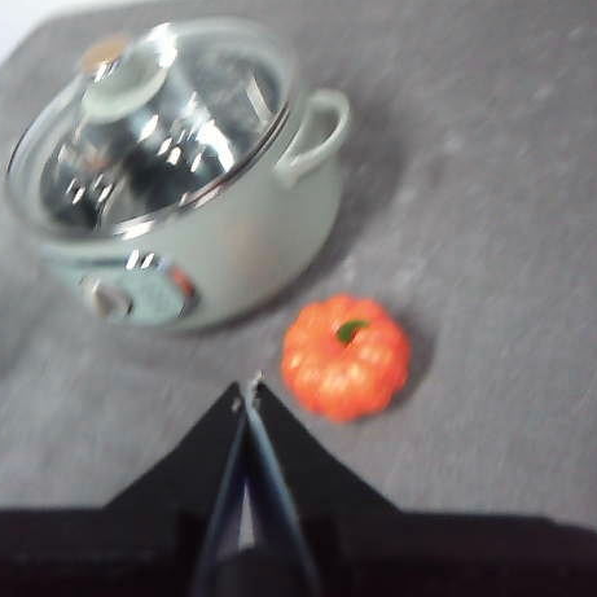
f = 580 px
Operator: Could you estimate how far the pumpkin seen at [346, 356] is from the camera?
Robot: From the viewpoint of this photo, the pumpkin seen at [346, 356] is 35.7cm away.
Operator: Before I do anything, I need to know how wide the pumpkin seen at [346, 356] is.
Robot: The pumpkin seen at [346, 356] measures 7.8cm across.
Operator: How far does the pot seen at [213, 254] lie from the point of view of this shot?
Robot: The range from the camera to the pot seen at [213, 254] is 38.8cm.
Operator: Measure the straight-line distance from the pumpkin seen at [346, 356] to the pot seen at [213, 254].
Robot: The pumpkin seen at [346, 356] and the pot seen at [213, 254] are 11.0cm apart.
